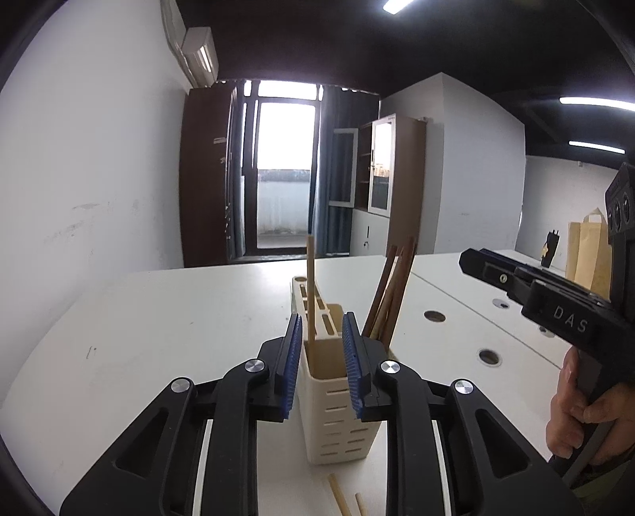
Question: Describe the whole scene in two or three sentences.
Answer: A wide-angle view shows a room with white walls, a dark ceiling with strip lights, and a bright glass door with dark curtains at the back. White tabletops fill the middle, with a cream holder of brown sticks between the jaws of a black gripper. On the right, a hand holds another black device, and a brown paper bag stands behind it.

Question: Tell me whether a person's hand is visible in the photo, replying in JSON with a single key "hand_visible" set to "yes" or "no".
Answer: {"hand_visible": "yes"}

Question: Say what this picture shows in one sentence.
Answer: A black two-jawed gripper is positioned at a cream slotted holder with wooden sticks in it on a white table.

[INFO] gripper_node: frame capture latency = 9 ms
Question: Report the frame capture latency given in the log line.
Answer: 9 ms

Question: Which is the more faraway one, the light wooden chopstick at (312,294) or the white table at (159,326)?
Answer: white table

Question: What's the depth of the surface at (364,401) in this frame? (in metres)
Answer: 0.07

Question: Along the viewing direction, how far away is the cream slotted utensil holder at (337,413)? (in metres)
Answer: 0.17

